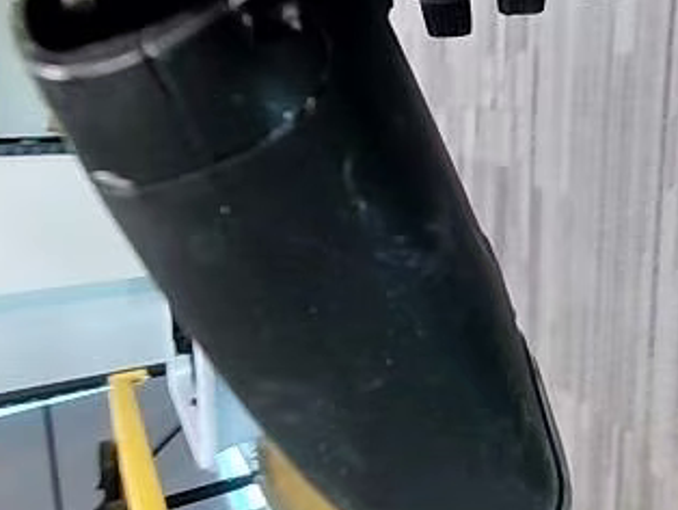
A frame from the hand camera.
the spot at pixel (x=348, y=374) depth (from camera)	8.0 cm.
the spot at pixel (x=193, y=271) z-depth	7.3 cm.
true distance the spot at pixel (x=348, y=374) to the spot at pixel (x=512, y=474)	3.2 cm.
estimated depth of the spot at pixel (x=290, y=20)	5.9 cm.
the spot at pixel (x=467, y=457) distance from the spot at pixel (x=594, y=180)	88.5 cm.
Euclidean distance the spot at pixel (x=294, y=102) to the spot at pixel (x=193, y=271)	2.2 cm.
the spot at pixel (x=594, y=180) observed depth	89.0 cm.
